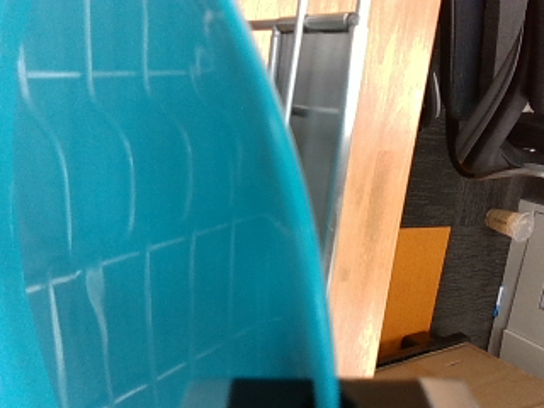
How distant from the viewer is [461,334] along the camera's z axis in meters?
1.626

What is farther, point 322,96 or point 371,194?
point 371,194

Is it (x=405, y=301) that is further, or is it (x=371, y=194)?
(x=405, y=301)

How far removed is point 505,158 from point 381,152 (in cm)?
48.0

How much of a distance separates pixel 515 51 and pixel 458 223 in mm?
1033

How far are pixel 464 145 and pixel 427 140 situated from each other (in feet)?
2.293

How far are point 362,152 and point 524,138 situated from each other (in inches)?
21.08

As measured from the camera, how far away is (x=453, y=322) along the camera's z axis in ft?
5.702

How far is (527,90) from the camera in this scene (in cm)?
65.2

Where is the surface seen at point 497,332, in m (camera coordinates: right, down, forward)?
(0.778, 0.465, 1.883)

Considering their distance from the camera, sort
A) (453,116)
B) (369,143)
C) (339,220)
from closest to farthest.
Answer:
(339,220) < (369,143) < (453,116)

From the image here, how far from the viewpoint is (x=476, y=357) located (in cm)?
151.7

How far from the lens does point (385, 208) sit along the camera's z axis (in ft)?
1.297

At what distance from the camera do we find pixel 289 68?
0.729 ft

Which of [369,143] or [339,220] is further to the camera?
[369,143]

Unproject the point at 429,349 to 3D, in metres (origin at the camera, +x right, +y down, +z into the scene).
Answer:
(0.431, 0.424, 1.517)

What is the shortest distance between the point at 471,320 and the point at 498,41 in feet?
3.990

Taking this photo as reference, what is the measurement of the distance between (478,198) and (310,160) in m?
1.540

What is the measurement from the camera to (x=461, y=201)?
1598 mm

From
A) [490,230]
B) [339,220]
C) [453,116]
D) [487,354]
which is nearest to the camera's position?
[339,220]

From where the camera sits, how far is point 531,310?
178.9 centimetres

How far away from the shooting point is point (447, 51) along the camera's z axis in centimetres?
80.1

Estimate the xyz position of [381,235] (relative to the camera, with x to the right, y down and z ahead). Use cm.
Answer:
(7.8, 2.5, 40.0)
